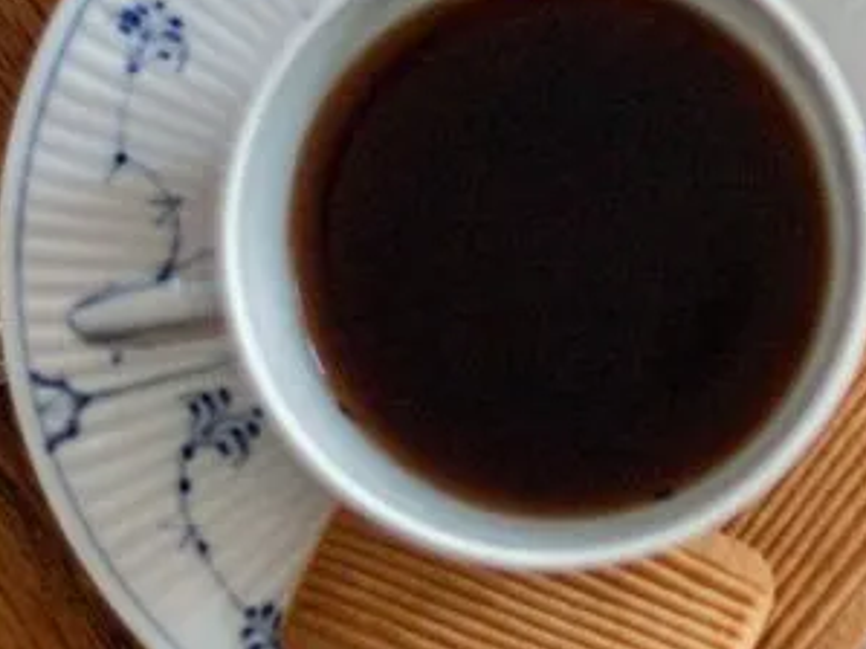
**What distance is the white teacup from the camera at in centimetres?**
52.0 cm

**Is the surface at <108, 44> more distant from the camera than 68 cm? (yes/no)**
no

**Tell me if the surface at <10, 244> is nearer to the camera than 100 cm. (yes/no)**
yes

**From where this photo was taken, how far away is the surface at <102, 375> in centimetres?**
52.9 cm

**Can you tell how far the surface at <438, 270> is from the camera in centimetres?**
53.0 cm

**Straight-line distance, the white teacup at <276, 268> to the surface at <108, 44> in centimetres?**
3.9 cm

